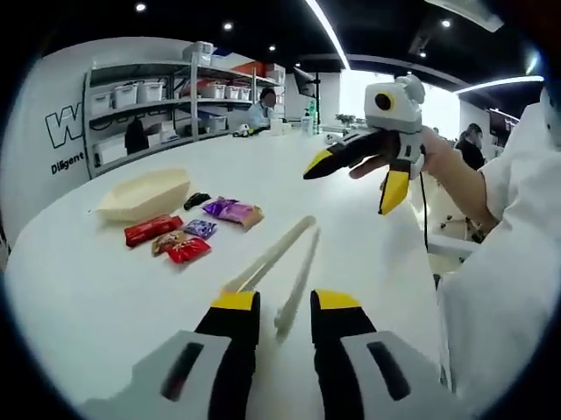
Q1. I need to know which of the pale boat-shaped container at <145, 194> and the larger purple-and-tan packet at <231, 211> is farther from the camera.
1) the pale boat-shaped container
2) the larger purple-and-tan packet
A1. 1) the pale boat-shaped container

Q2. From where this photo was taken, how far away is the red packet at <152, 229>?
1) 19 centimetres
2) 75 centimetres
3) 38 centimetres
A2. 1) 19 centimetres

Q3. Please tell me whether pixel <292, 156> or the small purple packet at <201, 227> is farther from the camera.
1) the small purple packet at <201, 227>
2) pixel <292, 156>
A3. 2) pixel <292, 156>

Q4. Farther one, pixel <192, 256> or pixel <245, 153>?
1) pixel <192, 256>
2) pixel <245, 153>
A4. 2) pixel <245, 153>

